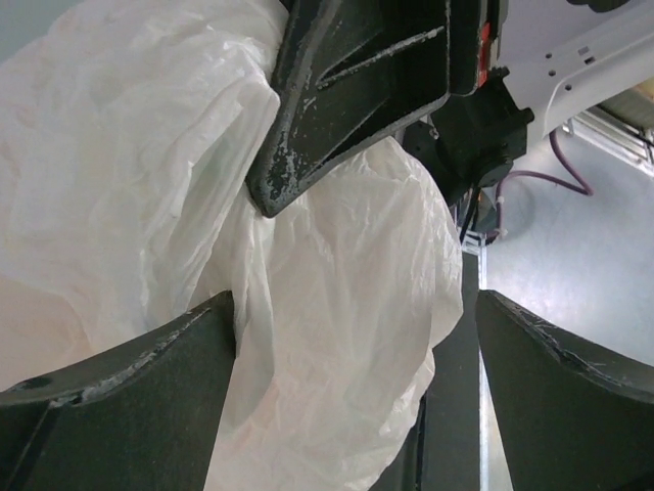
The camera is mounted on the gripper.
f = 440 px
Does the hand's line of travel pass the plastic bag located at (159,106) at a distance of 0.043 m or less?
no
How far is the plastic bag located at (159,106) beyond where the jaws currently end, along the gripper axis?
roughly 0.010 m
